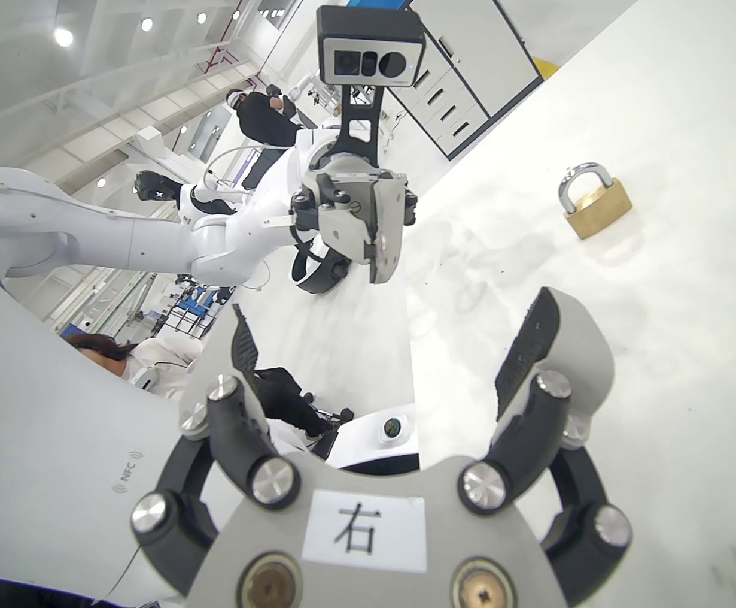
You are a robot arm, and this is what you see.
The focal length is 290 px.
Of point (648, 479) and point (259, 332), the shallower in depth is point (648, 479).
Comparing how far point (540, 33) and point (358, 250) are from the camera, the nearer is point (358, 250).
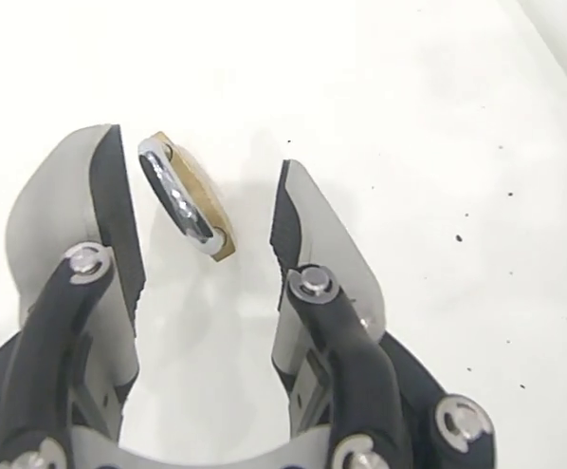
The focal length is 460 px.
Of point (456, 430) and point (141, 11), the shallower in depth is point (456, 430).
